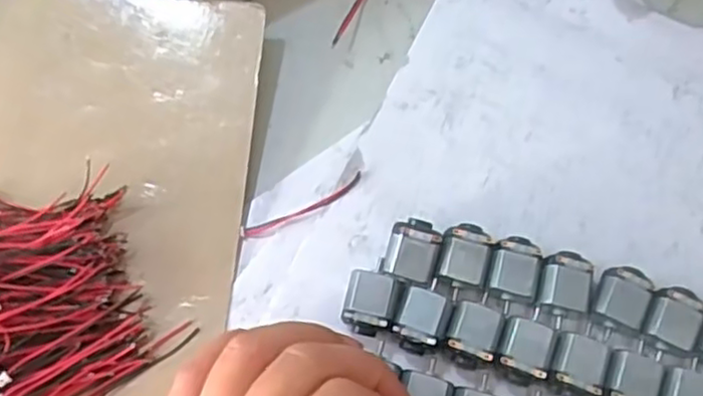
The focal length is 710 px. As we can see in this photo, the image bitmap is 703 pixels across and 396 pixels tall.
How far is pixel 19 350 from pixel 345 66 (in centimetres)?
17.3

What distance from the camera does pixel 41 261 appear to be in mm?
263

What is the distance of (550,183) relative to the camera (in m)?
0.290

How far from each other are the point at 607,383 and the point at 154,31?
0.752 feet

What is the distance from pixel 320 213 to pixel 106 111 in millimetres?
101

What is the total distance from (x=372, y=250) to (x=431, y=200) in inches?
1.26

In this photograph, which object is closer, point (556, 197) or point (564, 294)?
point (564, 294)

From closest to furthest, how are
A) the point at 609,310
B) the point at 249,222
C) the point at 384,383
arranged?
the point at 384,383
the point at 609,310
the point at 249,222

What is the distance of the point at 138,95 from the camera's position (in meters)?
0.298

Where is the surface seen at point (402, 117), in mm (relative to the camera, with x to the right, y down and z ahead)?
(22, -34, 300)

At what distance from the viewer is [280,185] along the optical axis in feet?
0.962

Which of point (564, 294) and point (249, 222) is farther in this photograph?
point (249, 222)

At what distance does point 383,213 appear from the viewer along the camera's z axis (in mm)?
285

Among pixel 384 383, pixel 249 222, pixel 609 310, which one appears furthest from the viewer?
pixel 249 222

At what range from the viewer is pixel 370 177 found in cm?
29.0

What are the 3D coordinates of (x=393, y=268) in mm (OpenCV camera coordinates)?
(16, 26, 264)

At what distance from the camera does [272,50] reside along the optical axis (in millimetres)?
315

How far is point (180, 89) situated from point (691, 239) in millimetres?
218

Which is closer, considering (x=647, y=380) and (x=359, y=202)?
(x=647, y=380)

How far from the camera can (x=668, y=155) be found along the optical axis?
0.962ft

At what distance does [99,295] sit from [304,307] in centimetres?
7.8

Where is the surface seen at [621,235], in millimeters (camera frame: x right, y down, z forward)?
(108, 15, 282)

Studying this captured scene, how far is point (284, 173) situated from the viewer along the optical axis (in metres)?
0.296
